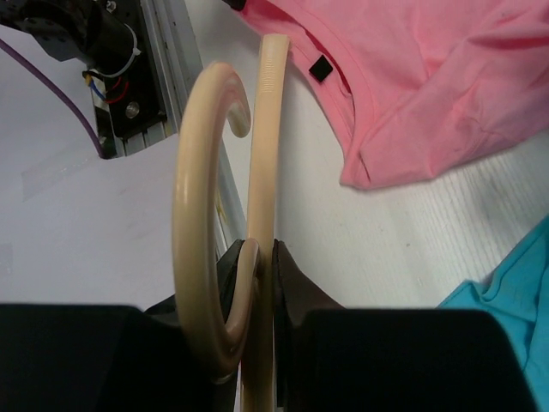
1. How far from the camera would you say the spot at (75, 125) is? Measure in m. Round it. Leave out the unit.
0.43
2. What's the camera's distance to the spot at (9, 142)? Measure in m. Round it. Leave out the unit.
0.48
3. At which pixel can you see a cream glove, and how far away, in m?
Cream glove not visible.
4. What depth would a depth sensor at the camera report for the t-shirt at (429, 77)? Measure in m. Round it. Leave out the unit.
0.26
